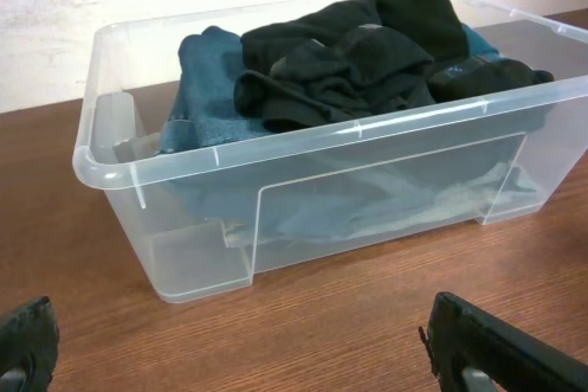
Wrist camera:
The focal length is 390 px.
From the fingertips, how far forward (along the gripper axis) is the plastic container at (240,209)? [mm] Spell it out.
=> One hundred thirty-five millimetres.
How big is the sideways gap from the hand to the plastic container, and which way? [mm] Spell it out.
=> Left: three millimetres.
